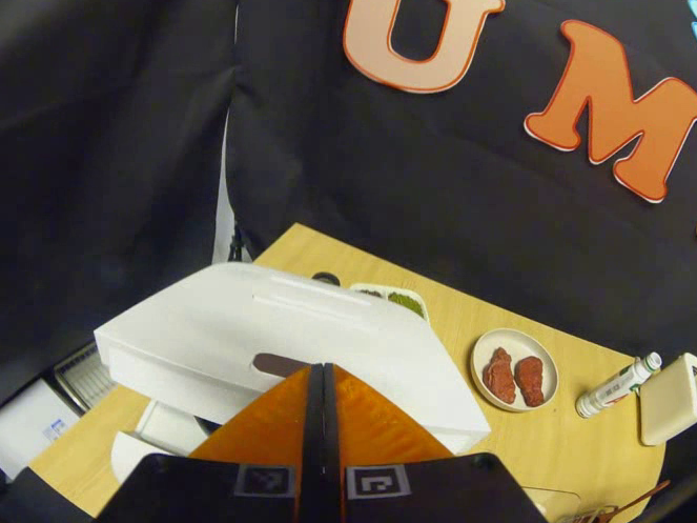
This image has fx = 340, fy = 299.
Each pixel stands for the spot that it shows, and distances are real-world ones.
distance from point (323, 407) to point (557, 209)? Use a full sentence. The estimated distance from point (557, 209) to point (323, 407) is 64.6 cm.
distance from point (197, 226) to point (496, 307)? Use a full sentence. The estimated distance from point (496, 307) to point (197, 226) is 88.6 cm.
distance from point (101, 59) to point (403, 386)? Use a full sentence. The estimated distance from point (403, 386) to point (101, 59) is 69.4 cm.
